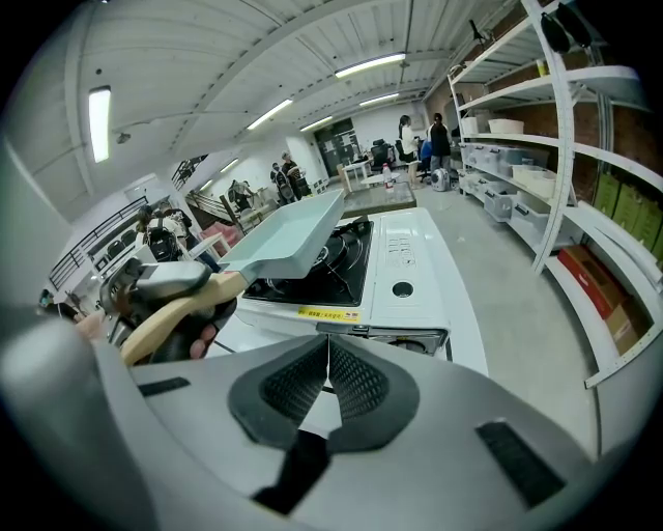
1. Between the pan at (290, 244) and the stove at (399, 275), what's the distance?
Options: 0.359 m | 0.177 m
0.177 m
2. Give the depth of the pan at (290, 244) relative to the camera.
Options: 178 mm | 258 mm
258 mm
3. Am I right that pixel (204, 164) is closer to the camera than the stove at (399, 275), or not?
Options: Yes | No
No
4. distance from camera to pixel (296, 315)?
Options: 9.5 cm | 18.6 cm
18.6 cm
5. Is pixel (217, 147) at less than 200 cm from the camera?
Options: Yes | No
No
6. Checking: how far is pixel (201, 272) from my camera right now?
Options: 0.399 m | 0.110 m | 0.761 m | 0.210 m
0.110 m
